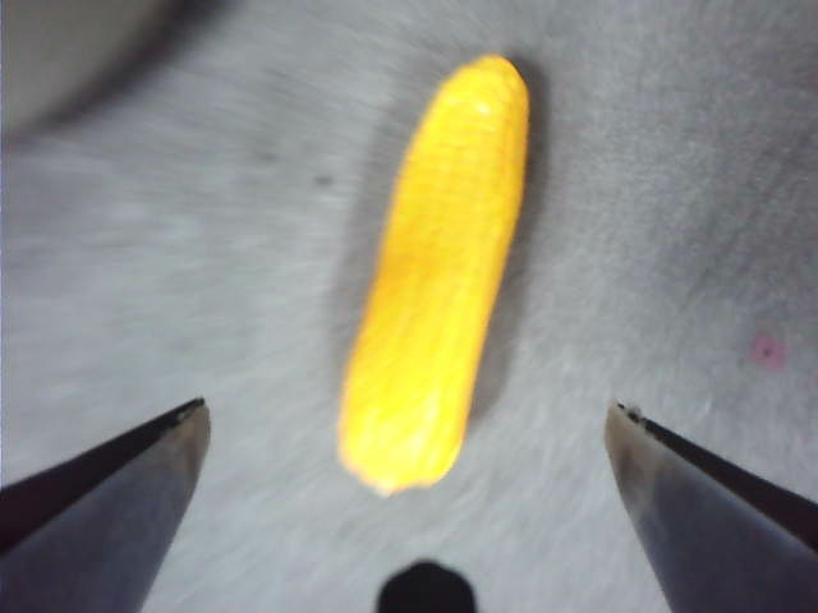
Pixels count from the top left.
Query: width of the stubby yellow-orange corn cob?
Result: 0.038 meters
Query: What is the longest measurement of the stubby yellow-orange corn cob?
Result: 0.142 meters
